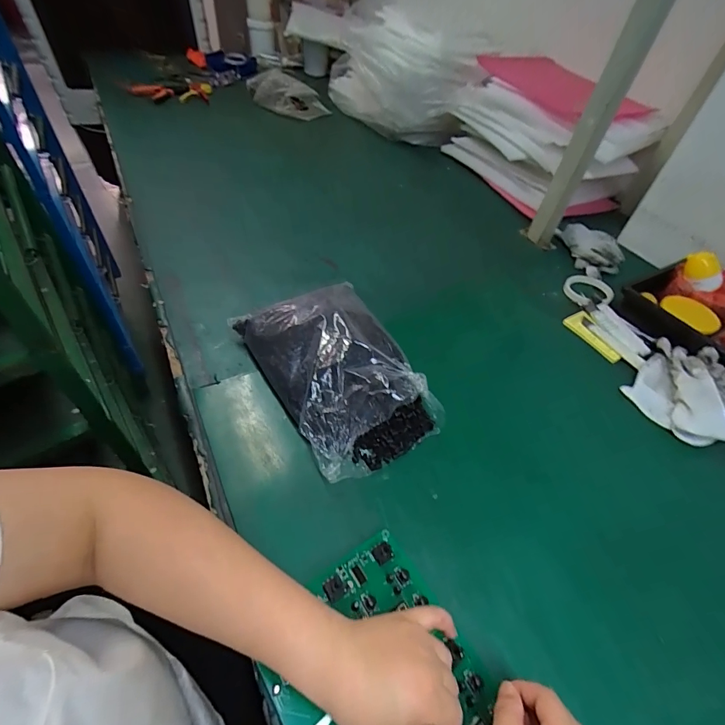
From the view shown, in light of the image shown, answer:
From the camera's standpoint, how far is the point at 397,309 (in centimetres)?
74.7

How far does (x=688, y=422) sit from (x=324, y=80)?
78.97 inches

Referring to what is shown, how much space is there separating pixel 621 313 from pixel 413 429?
1.668 ft

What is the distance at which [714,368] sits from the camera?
0.602 meters

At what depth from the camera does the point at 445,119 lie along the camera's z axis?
1.128 meters

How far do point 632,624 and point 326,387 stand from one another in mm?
420

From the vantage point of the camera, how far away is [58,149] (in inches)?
49.79

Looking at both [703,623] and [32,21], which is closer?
[703,623]

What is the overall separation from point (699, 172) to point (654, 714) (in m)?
0.944

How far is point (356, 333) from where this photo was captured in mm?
524

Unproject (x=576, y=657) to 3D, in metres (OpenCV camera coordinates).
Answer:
(0.220, 0.304, 0.393)

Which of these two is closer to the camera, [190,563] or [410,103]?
[190,563]

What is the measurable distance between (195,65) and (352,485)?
6.711ft

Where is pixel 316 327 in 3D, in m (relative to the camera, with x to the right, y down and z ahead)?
(-0.064, -0.049, 0.529)

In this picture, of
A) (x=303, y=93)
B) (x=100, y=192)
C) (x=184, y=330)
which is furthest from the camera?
(x=100, y=192)

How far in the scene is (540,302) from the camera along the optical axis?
29.45 inches

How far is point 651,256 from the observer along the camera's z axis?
0.910 metres

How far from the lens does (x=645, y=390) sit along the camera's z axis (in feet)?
1.944

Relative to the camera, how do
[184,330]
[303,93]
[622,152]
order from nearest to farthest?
[184,330]
[622,152]
[303,93]

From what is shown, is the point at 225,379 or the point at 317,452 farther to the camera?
the point at 225,379

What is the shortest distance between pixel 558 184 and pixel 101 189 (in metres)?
2.514

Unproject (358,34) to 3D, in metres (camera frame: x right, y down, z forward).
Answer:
(-0.013, -1.119, 1.301)

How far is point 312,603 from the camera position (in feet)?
0.983
